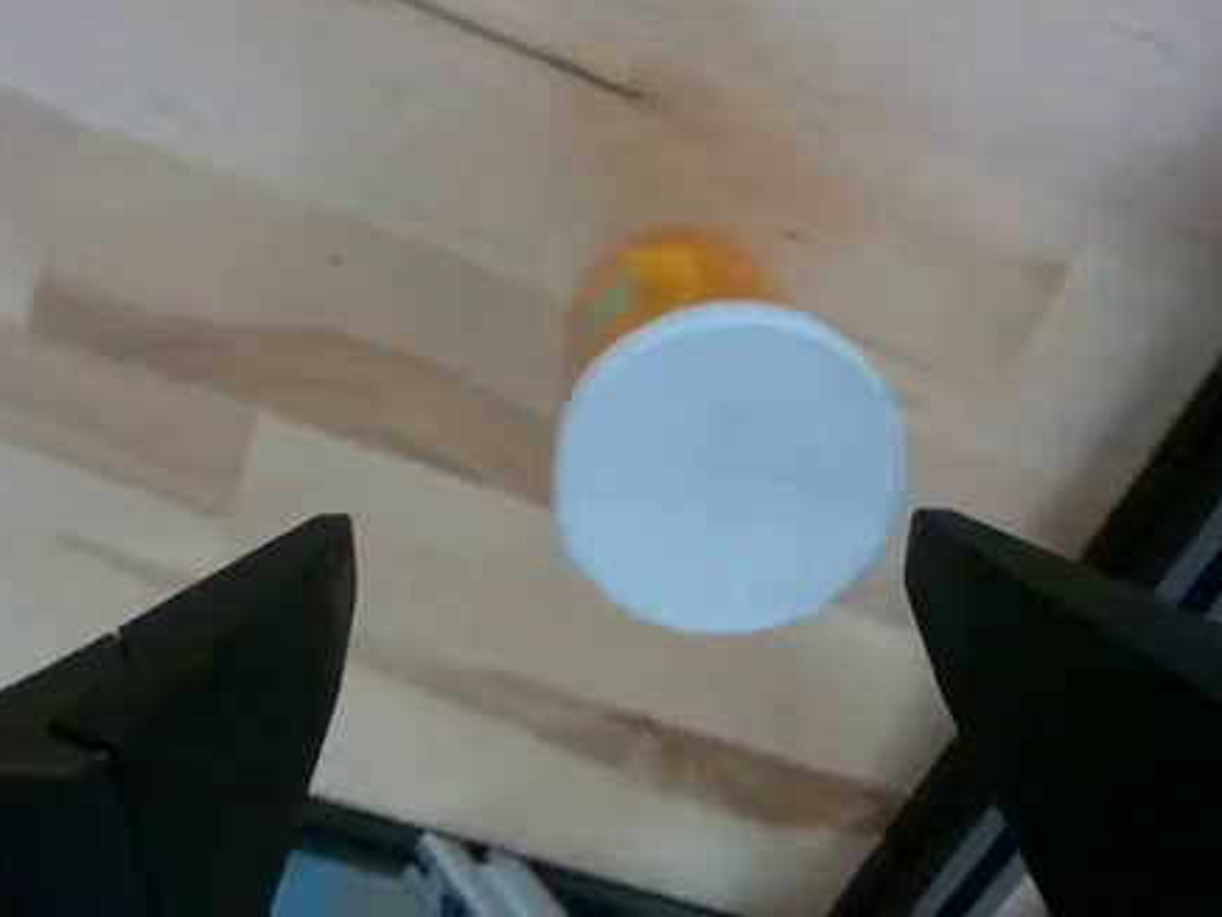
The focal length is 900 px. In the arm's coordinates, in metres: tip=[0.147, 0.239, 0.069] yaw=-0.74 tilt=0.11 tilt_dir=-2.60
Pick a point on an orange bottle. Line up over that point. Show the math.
Orange bottle: at (732, 458)
Where the gripper would land: (660, 564)
Error right in the picture ~ 0.008 m
Error up in the picture ~ 0.012 m
Picture right, in the arm's axes = (cos(yaw), sin(yaw)) = (cos(-0.74), sin(-0.74)) = (0.738, -0.674)
Picture up, in the arm's axes = (-sin(yaw), cos(yaw)) = (0.674, 0.738)
Move = error right * picture right + error up * picture up = 0.008 * (0.738, -0.674) + 0.012 * (0.674, 0.738) = (0.014, 0.003) m
Goal = tip + move = (0.147, 0.239) + (0.014, 0.003) = (0.161, 0.242) m
Length of the move = sqrt(0.014**2 + 0.003**2) = 0.014 m
Lined up before moving (within 0.02 m)? 0.014 < 0.02, so yes
